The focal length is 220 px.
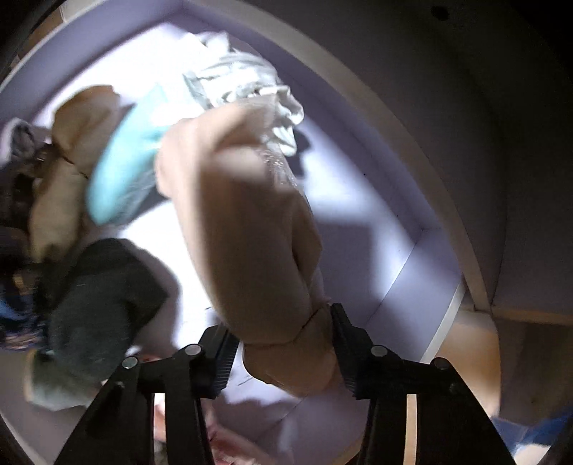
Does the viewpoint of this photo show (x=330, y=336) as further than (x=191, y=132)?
Yes

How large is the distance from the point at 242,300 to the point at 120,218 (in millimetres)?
96

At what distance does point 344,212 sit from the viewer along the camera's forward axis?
17.0 centimetres

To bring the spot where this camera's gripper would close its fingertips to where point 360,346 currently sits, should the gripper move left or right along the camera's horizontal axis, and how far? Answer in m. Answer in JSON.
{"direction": "right", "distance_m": 0.029}

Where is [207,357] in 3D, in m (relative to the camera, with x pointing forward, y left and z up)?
(0.070, 0.029, -0.041)

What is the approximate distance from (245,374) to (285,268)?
102 millimetres

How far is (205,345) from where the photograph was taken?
0.077m

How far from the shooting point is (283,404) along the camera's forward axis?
5.77 inches

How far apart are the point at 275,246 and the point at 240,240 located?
1.4 cm

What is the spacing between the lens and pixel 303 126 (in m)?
0.161

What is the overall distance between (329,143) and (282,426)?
0.799 feet

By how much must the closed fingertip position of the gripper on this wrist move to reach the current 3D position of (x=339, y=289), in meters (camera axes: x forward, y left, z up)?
(0.037, -0.042, 0.003)

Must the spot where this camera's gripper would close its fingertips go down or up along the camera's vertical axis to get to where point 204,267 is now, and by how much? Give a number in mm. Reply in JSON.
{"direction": "up", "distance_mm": 29}

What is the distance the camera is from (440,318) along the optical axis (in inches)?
4.45

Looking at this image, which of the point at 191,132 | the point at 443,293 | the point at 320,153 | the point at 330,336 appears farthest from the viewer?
the point at 320,153

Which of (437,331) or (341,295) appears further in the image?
(341,295)

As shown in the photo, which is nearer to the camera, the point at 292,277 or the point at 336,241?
the point at 292,277

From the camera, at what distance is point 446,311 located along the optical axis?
0.113m

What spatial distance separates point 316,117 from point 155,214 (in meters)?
0.150

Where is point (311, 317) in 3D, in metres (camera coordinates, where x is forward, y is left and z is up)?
(0.096, -0.012, -0.032)

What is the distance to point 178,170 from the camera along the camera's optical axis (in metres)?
0.073

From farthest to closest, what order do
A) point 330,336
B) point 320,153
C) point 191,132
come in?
point 320,153
point 330,336
point 191,132

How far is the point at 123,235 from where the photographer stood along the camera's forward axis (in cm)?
11.3

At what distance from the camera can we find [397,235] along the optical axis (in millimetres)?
190

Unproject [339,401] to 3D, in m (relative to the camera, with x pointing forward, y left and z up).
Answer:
(0.125, -0.039, -0.111)

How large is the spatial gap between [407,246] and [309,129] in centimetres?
14.3

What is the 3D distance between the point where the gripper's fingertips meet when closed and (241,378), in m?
0.067
